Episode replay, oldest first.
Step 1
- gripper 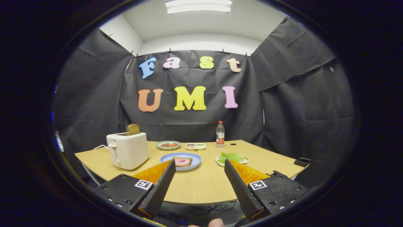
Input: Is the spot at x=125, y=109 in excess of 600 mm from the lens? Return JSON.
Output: {"answer": true}
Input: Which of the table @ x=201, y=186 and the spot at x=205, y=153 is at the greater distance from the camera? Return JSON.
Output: {"answer": "spot at x=205, y=153"}
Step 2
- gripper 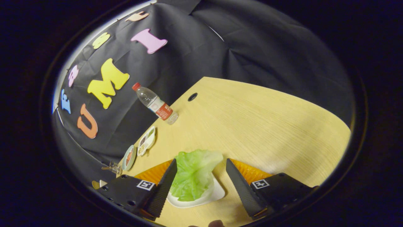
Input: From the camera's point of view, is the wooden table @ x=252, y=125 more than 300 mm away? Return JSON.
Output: {"answer": false}
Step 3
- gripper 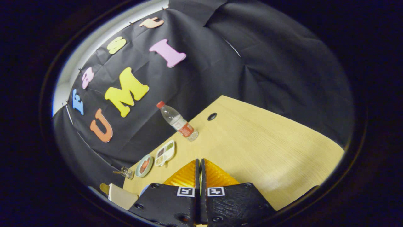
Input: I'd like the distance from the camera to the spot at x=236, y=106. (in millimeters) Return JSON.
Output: {"answer_mm": 472}
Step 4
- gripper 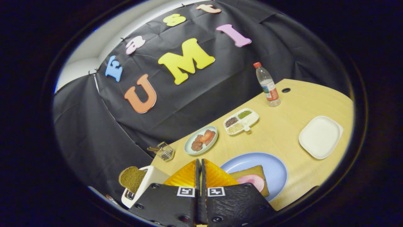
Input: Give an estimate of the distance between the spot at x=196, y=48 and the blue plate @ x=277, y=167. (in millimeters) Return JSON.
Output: {"answer_mm": 890}
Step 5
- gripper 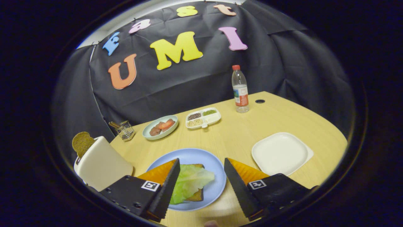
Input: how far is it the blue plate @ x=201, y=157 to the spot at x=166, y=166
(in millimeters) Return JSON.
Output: {"answer_mm": 145}
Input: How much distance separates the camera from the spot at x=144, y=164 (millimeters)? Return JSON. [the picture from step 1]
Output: {"answer_mm": 367}
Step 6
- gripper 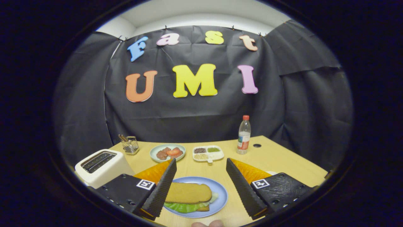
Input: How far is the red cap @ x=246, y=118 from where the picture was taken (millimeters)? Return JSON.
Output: {"answer_mm": 467}
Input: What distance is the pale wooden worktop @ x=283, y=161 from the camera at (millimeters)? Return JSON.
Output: {"answer_mm": 328}
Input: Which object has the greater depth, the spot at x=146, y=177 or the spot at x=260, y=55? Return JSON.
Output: {"answer": "spot at x=260, y=55"}
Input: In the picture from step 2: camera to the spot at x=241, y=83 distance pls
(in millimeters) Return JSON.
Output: {"answer_mm": 332}
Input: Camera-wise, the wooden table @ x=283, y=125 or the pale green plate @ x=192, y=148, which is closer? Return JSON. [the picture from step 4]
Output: {"answer": "wooden table"}
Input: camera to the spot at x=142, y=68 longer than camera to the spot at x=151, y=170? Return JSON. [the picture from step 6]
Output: {"answer": true}
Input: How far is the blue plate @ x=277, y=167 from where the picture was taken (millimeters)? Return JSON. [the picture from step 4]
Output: {"answer_mm": 166}
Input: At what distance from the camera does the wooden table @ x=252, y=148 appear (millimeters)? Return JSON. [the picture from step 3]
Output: {"answer_mm": 244}
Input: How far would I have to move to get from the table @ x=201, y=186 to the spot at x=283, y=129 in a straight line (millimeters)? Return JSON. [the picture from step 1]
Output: {"answer_mm": 977}
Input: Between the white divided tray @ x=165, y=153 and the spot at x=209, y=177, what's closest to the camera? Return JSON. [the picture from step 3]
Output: {"answer": "spot at x=209, y=177"}
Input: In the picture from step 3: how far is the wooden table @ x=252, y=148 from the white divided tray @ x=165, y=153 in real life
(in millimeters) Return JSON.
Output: {"answer_mm": 424}
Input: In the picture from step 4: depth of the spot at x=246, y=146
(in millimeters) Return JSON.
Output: {"answer_mm": 315}
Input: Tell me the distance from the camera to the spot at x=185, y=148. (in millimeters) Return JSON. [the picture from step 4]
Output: {"answer_mm": 488}
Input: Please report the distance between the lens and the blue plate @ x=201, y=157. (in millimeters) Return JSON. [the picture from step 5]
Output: {"answer_mm": 241}
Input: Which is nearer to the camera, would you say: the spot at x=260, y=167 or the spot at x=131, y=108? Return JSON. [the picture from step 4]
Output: {"answer": "spot at x=260, y=167"}
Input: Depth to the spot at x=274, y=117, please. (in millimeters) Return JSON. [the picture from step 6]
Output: {"answer_mm": 839}
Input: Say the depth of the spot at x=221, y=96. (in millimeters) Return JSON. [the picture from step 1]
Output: {"answer_mm": 1169}
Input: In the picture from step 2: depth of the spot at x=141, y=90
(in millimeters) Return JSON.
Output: {"answer_mm": 309}
